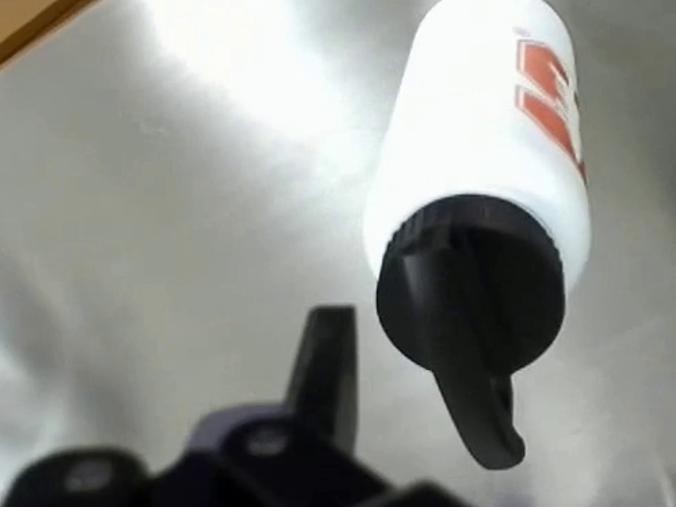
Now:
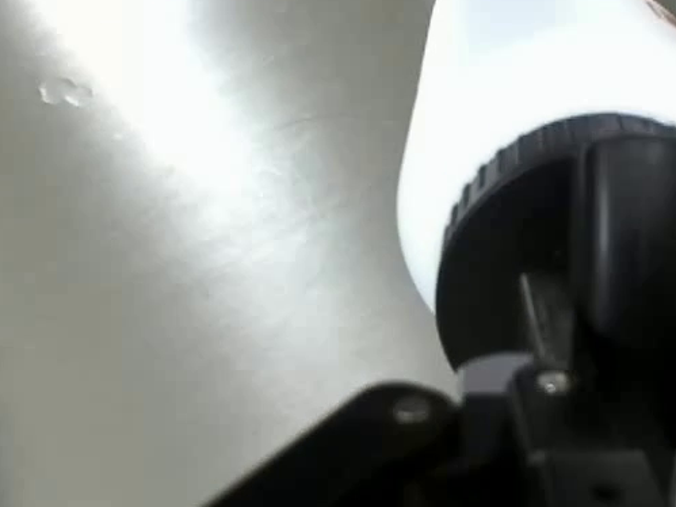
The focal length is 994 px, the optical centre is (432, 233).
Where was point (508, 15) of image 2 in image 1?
[431, 103]
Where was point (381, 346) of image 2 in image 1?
hidden
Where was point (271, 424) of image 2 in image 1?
hidden
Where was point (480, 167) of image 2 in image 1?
[395, 229]
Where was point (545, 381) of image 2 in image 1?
on the gripper
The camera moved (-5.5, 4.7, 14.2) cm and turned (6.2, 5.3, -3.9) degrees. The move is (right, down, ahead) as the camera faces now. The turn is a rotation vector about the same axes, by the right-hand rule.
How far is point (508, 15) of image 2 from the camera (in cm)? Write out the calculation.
Same point in image 1: (431, 103)
Lens distortion: small
Corrected for the turn = (431, 103) rotated by (-6.2, -5.3, 3.9) degrees = (344, 208)
Disparity in y = 208 - 15 = 193 px
Pixels from centre = 208 - 233 = -25 px
Depth = (focal length * move down - pixels from centre * move ahead) / disparity = (994 * 4.7 - (-25) * 14.2) / 193 = (4671.8 - (-355)) / 193 = 5026.8 / 193 = 26.0 cm
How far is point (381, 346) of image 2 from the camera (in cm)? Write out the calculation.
Same point in image 1: hidden, so can't triangulate
Estimated depth ~ 48.2 cm
